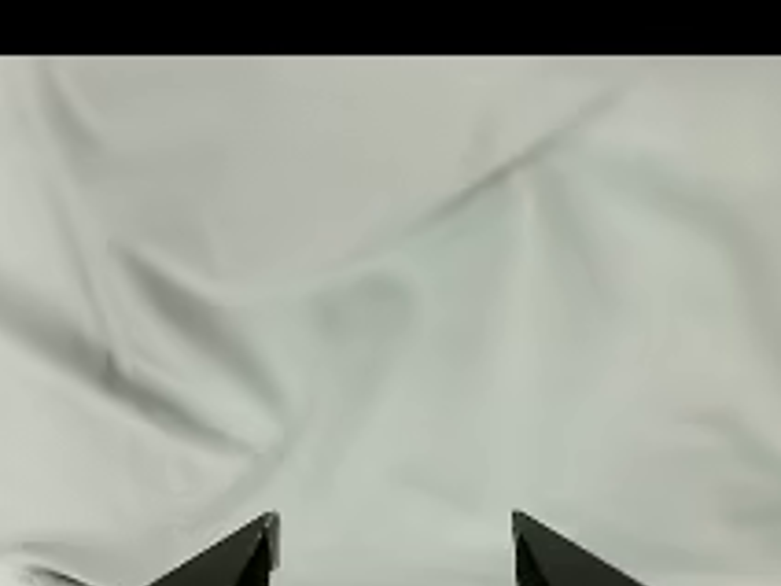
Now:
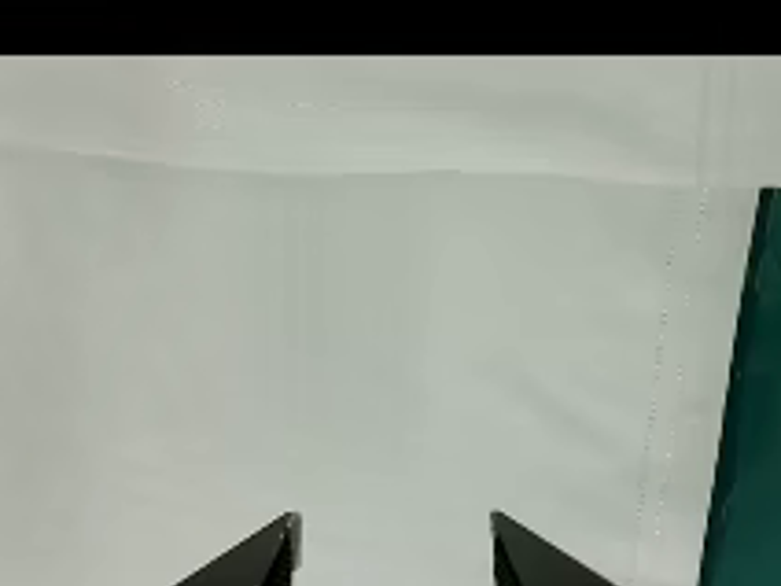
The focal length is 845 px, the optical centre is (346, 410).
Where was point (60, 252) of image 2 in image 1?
[208, 397]
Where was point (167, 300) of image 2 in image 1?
[302, 451]
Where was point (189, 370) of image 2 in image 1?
[317, 509]
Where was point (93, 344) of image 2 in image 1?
[232, 474]
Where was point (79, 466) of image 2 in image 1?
hidden
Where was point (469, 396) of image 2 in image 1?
hidden
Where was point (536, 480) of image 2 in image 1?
out of view
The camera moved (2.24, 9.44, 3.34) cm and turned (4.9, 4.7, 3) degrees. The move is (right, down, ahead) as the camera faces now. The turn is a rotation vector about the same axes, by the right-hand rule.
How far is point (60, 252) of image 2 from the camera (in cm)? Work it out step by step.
Match in image 1: (208, 397)
Lens distortion: small
Without the rotation = (208, 397) rotated by (-4.9, -4.7, -3) degrees = (137, 479)
Disparity in y = 479 − 252 = 227 px
Pixels from centre = 479 − 410 = 69 px
Depth = (focal length × move down − pixels from centre × move ahead) ÷ disparity = (845 × 9.44 − 69 × 3.34) ÷ 227 = (7976.8 − 230.46) ÷ 227 = 7746.34 ÷ 227 = 34.1 cm
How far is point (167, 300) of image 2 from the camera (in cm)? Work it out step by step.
Match in image 1: (302, 451)
Lens distortion: small
Without the rotation = (302, 451) rotated by (-4.9, -4.7, -3) degrees = (236, 529)
Disparity in y = 529 − 300 = 229 px
Pixels from centre = 529 − 410 = 119 px
Depth = (focal length × move down − pixels from centre × move ahead) ÷ disparity = (845 × 9.44 − 119 × 3.34) ÷ 229 = (7976.8 − 397.46) ÷ 229 = 7579.34 ÷ 229 = 33.1 cm
